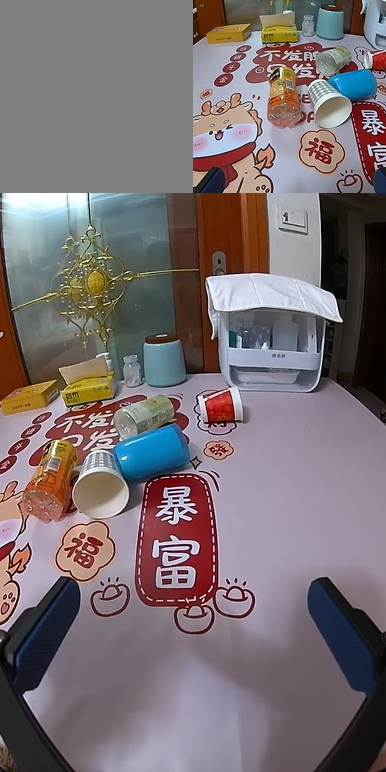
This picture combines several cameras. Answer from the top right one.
how far away is the orange juice bottle at 283,97 from the camera in this shot
Answer in mm. Just the number.
Answer: 304
Check whether the orange juice bottle at 283,97 measures more than 100 millimetres from side to side. True or false?
Answer: False.
How far apart are the orange juice bottle at 283,97 and the grey-checked paper cup at 328,104 in real space, point to point? Answer in mm. Just the number.
Answer: 78
